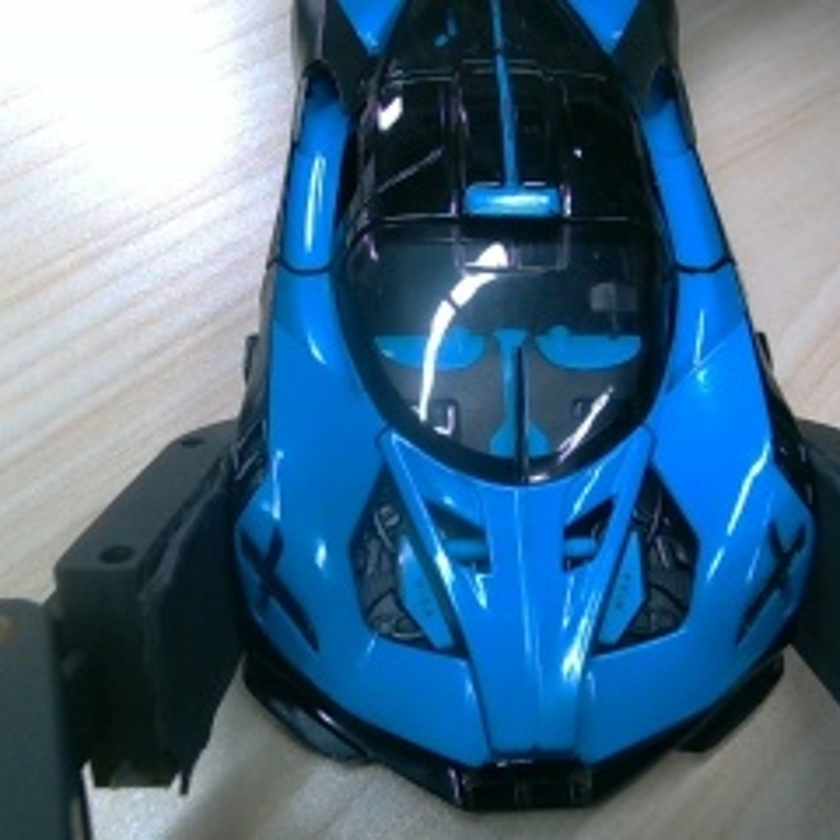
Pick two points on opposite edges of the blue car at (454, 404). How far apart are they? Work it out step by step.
True size: about 5.8 cm
Opposite edges: (246, 404), (782, 404)
Size in the image = 782 - 246 = 536 px
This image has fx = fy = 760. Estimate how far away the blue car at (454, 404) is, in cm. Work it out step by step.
Depth = focal length * true size / size in the image = 760 * 5.8 / 536 = 8.2 cm
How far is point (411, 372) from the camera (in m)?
0.084
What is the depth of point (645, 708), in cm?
7.2
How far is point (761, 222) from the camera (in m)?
0.140
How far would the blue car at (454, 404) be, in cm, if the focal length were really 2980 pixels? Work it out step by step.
Depth = focal length * true size / size in the image = 2980 * 5.8 / 536 = 32.2 cm
